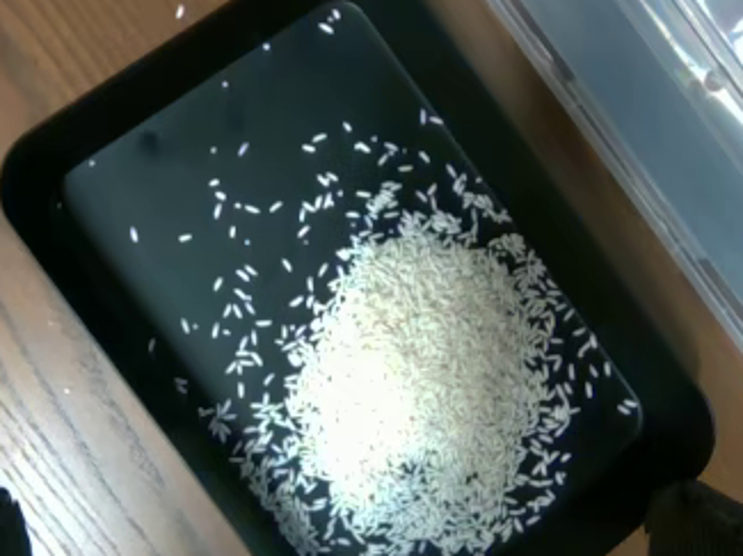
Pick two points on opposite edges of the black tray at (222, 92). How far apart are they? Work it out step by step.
Actual span: about 19.6 cm
Edges: (179, 450), (549, 185)
Span in the image = sqrt((549 - 179)^2 + (450 - 185)^2) = 455 px
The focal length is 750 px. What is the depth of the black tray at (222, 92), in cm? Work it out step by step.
Distance = focal length * actual span / span in the image = 750 * 19.6 / 455 = 32.3 cm
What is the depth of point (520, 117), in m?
0.347
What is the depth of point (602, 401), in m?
0.344
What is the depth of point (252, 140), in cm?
33.0
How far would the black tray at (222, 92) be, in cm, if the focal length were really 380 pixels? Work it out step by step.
Distance = focal length * actual span / span in the image = 380 * 19.6 / 455 = 16.4 cm
